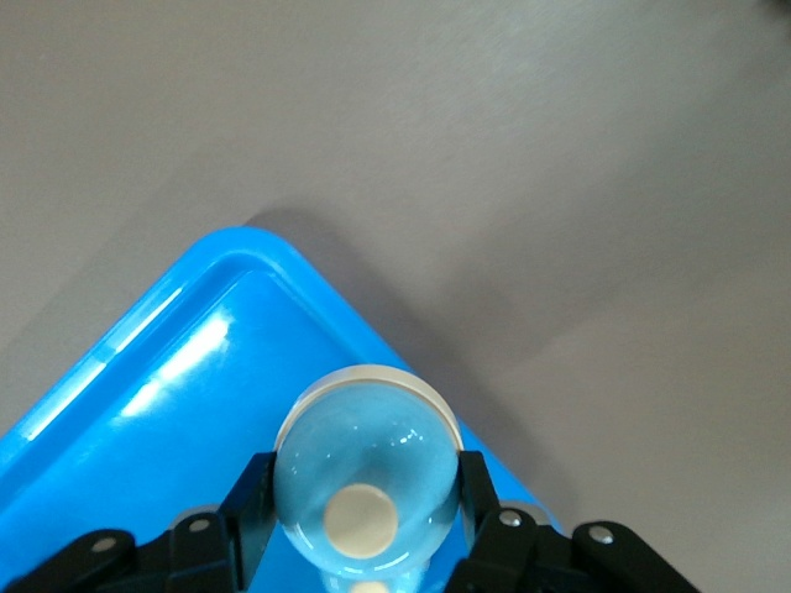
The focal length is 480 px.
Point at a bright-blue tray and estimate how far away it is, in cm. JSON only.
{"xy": [150, 408], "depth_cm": 27.4}
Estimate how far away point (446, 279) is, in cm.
26.1
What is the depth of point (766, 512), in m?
0.285
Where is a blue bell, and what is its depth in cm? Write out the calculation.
Pixel: (362, 468)
Edge pixels: (275, 470), (456, 477)
Size in the image = sqrt((456 - 275)^2 + (477 - 470)^2) = 181 px
Real size ≈ 5.2 cm
Depth = focal length * real size / size in the image = 480 * 5.2 / 181 = 13.8 cm
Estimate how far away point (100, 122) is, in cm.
24.8
